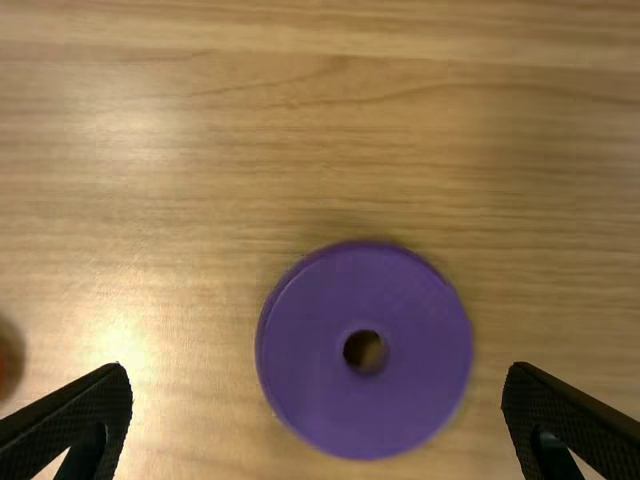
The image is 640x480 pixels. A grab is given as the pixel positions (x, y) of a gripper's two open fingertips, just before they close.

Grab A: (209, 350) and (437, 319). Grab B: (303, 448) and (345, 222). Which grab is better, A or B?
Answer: B

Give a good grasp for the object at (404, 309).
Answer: [[256, 399], [461, 282]]

